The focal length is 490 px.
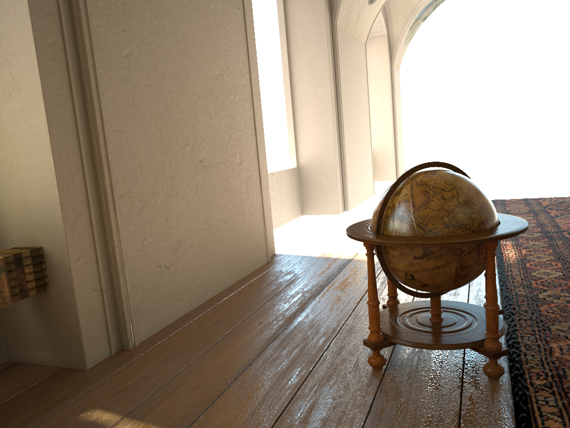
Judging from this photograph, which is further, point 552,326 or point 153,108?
point 153,108

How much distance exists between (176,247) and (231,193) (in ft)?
4.51

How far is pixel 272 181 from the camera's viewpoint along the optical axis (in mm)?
9961

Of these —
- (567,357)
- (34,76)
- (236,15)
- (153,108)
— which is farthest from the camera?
(236,15)

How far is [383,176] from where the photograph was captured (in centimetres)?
1853

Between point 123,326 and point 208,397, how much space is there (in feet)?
4.39

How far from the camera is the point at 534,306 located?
4.46 meters

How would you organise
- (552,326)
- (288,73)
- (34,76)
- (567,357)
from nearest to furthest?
(567,357)
(34,76)
(552,326)
(288,73)

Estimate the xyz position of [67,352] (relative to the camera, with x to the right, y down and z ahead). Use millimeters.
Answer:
(-1794, 1058, 4063)

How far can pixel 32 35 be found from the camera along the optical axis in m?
3.61

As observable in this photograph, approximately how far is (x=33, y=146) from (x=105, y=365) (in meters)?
1.84

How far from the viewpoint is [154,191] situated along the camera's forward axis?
475 cm

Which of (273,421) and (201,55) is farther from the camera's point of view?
(201,55)

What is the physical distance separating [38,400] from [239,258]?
315 cm

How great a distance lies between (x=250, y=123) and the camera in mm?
6761

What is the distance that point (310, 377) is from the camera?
3548 mm

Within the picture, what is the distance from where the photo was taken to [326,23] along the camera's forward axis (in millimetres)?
10590

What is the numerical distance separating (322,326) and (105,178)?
2.29 metres

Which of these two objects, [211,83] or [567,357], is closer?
[567,357]

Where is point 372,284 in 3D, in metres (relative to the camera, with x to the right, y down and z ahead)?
(0.61, 0.43, 3.48)

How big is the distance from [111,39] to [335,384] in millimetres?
3370

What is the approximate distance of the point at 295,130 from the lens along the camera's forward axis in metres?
11.2

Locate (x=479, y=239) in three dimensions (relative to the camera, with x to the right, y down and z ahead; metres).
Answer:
(1.20, 0.10, 3.04)
